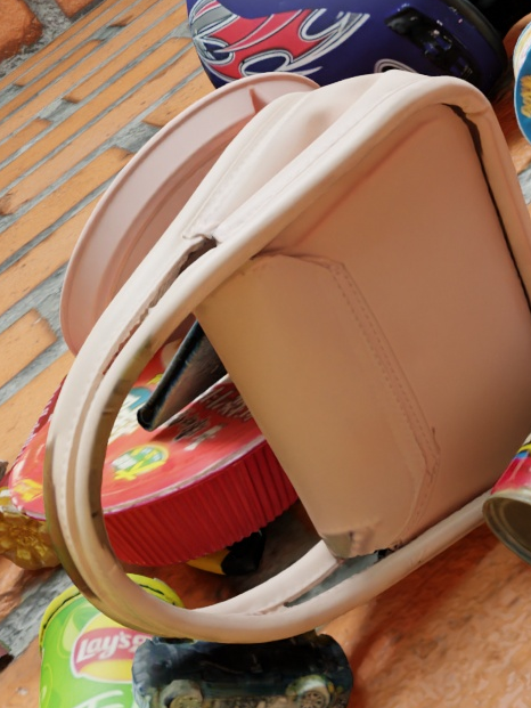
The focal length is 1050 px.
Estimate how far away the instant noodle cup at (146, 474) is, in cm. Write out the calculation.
Edges: (14, 508), (249, 409)
True span ≈ 14.0 cm
Apparent span = √((249 - 14)² + (508 - 409)²) = 255 px
Depth = focal length × true span / apparent span = 1050 × 14.0 / 255 = 57.6 cm
